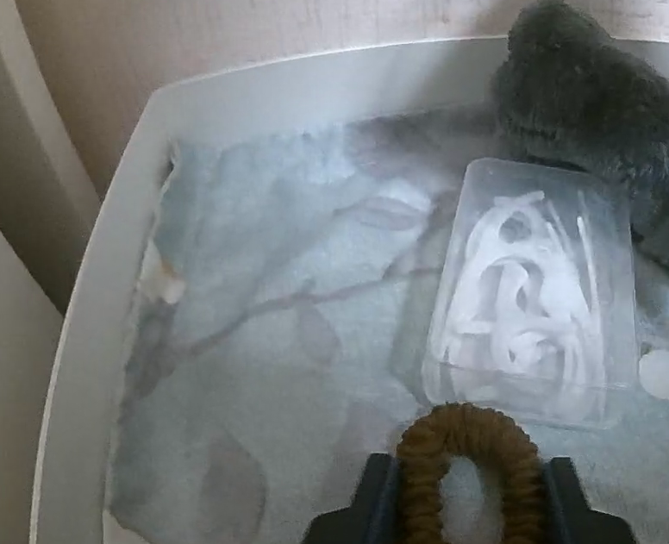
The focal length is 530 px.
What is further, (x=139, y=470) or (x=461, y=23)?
(x=461, y=23)

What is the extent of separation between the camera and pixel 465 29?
0.694ft

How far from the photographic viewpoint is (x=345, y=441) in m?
0.14

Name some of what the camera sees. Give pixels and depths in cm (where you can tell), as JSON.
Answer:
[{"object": "brown hair tie", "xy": [472, 507]}, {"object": "blue floral cloth", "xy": [265, 326], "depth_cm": 16.9}]

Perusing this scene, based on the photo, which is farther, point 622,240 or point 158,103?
point 158,103

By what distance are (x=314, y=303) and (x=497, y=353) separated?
0.06 metres

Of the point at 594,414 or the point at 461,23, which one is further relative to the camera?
the point at 461,23

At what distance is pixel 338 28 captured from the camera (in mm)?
209

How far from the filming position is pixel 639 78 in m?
0.13

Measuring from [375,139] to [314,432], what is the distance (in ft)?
0.40

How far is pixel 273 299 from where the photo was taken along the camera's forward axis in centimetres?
17.5

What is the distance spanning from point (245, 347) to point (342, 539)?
0.09 metres

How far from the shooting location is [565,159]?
6.48 inches

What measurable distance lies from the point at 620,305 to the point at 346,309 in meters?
0.09

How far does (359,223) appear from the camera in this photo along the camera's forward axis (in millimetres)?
187

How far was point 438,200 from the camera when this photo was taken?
0.610 ft

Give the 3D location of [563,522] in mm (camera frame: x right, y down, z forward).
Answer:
(42, 47, 86)

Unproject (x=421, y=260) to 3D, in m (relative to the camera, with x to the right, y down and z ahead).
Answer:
(0.028, -0.004, 0.170)
